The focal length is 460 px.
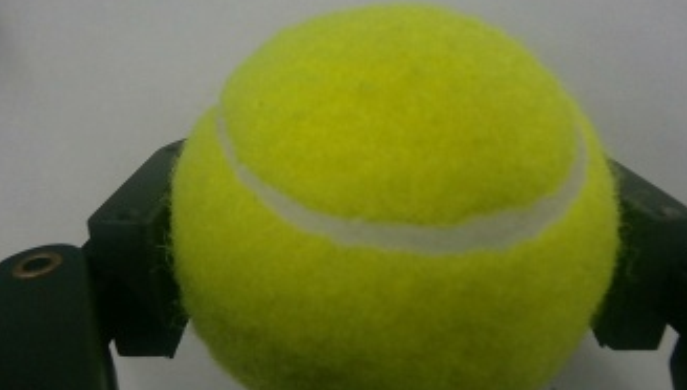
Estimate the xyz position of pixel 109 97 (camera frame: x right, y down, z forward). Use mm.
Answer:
(-92, -38, 176)

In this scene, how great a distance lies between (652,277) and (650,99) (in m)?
0.076

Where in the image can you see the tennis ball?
[388,214]

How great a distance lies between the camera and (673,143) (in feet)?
0.404

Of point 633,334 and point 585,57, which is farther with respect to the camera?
point 585,57

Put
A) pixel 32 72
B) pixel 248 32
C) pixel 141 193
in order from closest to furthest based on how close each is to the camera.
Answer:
1. pixel 141 193
2. pixel 248 32
3. pixel 32 72

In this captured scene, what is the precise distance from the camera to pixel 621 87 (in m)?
0.130

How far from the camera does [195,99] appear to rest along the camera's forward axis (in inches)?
6.51

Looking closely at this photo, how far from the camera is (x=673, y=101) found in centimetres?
12.6

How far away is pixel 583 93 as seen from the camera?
13.2 centimetres

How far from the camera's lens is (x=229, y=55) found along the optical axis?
0.166m

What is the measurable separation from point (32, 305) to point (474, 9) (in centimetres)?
14.3

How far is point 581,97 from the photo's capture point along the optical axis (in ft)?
0.434

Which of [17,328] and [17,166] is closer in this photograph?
[17,328]

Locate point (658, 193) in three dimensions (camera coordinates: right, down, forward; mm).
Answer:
(53, 0, 77)

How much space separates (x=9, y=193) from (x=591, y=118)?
0.688 ft

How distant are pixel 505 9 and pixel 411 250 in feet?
0.395

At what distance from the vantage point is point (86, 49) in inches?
7.30
